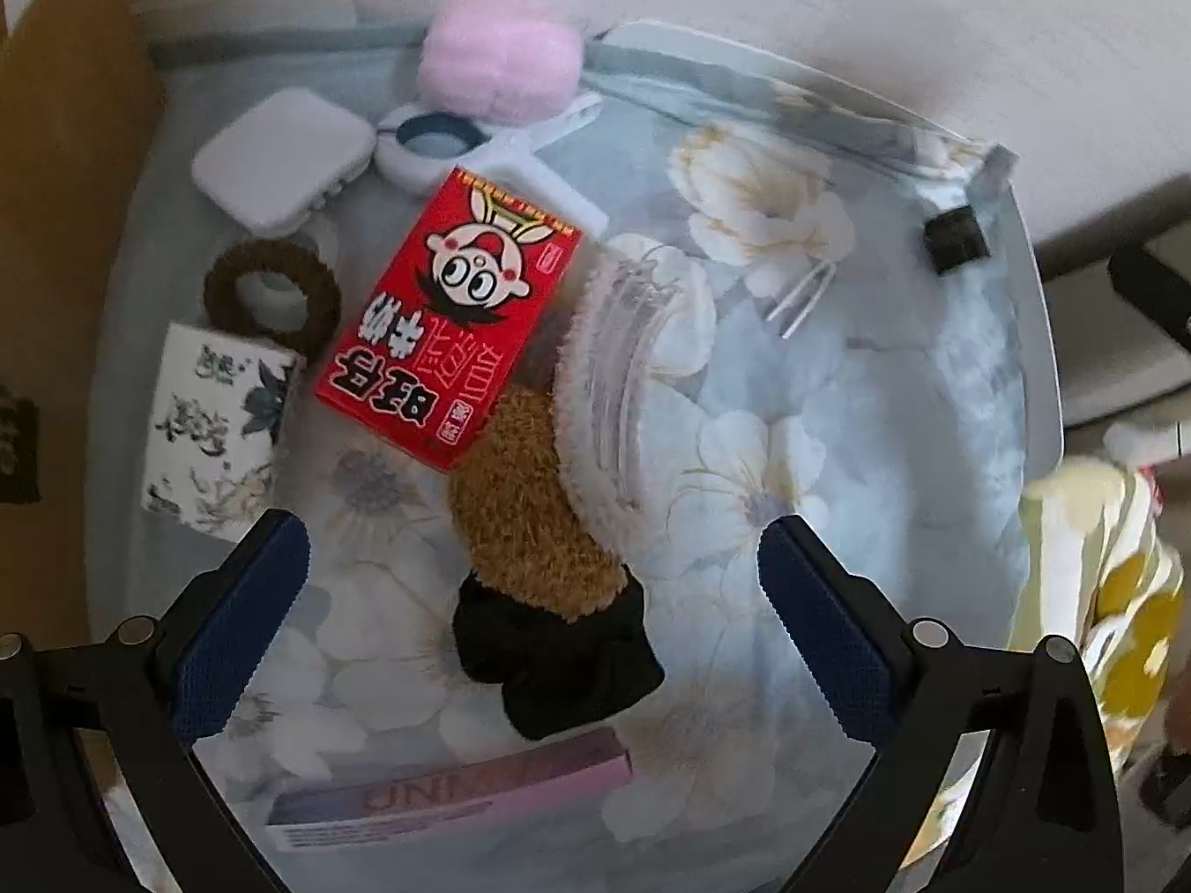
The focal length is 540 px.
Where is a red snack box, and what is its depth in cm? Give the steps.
Position in the image: (447, 315)
Opposite edges: (381, 275), (519, 356)
Size in pixels = sqrt((519 - 381)^2 + (356 - 275)^2) = 160 px
Actual size ≈ 4.8 cm
Depth = focal length * actual size / size in pixels = 540 * 4.8 / 160 = 16.2 cm
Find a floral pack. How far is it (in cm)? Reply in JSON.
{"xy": [213, 438], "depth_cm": 13.7}
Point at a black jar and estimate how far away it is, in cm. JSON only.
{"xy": [956, 240], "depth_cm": 21.1}
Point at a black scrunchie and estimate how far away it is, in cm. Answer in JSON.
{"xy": [557, 663], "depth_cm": 14.1}
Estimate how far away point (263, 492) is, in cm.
14.0
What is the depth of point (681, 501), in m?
0.17
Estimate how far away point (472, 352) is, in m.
0.15
